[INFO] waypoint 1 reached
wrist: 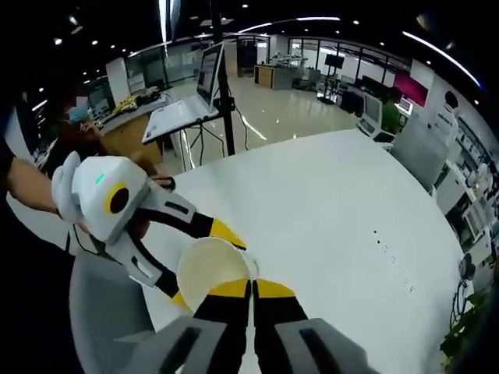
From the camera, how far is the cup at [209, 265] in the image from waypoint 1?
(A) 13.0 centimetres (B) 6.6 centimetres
A
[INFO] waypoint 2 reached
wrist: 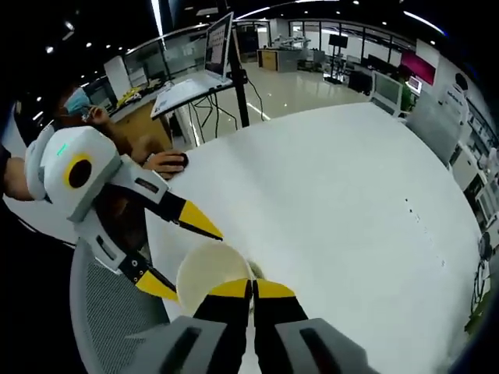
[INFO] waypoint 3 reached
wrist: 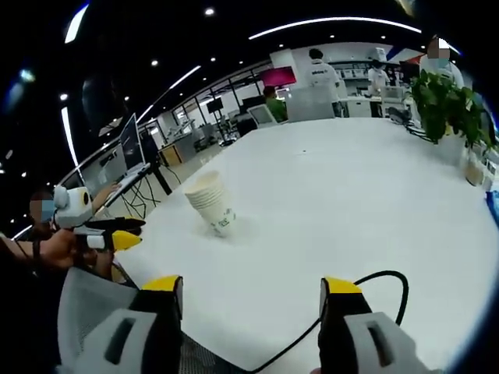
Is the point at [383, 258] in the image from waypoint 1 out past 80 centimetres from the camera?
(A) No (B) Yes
A
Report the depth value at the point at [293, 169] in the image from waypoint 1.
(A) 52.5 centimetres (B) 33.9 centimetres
A
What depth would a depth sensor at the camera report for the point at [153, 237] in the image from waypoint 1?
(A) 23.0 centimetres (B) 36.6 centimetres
B
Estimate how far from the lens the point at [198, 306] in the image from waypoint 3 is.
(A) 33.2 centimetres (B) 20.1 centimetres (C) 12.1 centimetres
B
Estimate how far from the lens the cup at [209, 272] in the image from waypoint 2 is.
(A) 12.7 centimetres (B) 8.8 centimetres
A
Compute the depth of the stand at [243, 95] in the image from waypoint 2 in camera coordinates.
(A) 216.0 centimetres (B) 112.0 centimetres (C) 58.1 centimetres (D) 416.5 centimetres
C
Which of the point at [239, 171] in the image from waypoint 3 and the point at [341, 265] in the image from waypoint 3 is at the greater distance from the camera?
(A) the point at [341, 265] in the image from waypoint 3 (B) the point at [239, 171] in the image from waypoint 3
B
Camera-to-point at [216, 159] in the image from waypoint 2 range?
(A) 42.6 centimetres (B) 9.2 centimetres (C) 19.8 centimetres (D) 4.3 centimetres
A
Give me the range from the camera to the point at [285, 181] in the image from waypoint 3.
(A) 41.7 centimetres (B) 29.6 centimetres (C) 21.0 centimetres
A
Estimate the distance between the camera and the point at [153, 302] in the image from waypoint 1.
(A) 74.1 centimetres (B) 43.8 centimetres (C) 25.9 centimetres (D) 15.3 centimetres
C
